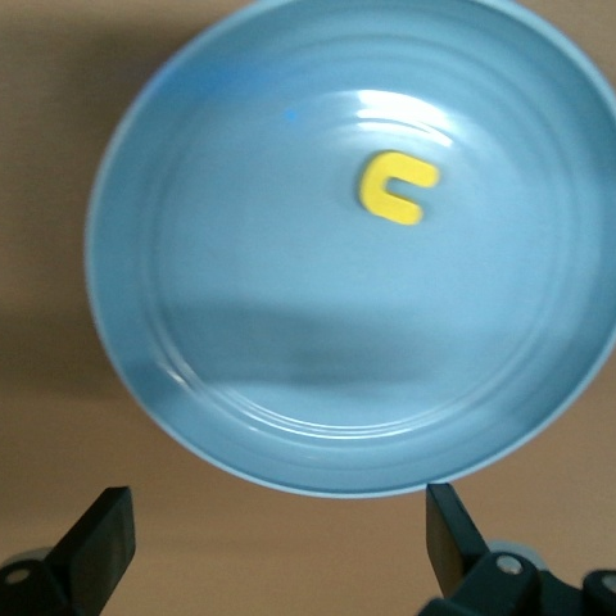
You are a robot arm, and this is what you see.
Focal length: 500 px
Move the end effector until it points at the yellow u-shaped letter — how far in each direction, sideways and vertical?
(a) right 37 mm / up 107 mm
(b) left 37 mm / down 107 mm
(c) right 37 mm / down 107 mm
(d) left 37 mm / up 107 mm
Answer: (a) right 37 mm / up 107 mm
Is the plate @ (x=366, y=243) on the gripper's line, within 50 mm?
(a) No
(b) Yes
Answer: (a) No
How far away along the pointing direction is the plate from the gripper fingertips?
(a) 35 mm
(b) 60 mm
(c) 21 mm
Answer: (a) 35 mm
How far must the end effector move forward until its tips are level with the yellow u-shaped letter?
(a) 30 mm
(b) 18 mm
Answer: (b) 18 mm
